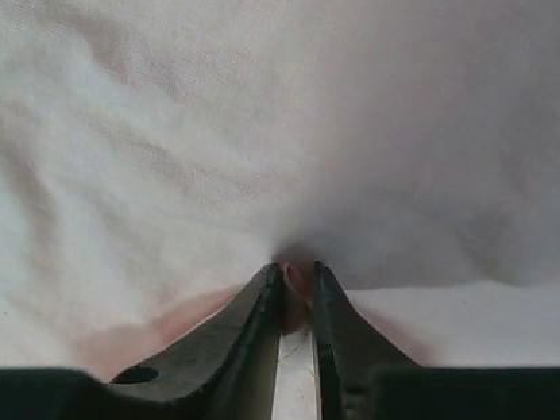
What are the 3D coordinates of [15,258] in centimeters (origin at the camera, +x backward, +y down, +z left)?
(-17.2, 1.5, 8.3)

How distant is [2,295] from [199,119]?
107mm

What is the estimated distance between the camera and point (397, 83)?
0.113 m

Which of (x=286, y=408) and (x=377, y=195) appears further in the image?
(x=286, y=408)

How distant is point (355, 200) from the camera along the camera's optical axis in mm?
133

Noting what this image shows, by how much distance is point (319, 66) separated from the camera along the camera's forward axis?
114 millimetres

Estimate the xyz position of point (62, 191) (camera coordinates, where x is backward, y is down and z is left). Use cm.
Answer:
(-15.1, -0.5, 6.0)

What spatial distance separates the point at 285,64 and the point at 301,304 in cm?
7.2

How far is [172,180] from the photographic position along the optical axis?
0.141m

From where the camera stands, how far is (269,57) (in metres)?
0.116

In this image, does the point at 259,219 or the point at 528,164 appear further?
the point at 259,219

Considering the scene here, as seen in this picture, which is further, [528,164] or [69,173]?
[69,173]

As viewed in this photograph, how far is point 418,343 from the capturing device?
159 mm

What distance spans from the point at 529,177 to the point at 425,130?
1.07 inches

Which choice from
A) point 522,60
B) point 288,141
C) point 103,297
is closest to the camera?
point 522,60

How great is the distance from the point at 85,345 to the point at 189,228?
75 millimetres

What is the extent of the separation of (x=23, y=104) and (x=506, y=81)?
4.53 inches

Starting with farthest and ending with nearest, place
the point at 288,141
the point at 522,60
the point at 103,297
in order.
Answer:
the point at 103,297 → the point at 288,141 → the point at 522,60

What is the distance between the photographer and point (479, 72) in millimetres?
108

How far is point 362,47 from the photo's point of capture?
0.361 ft

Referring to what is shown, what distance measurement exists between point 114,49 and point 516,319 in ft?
0.414

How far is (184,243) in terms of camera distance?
0.154 m

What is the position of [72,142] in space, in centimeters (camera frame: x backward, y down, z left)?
(-14.0, -1.7, 5.4)
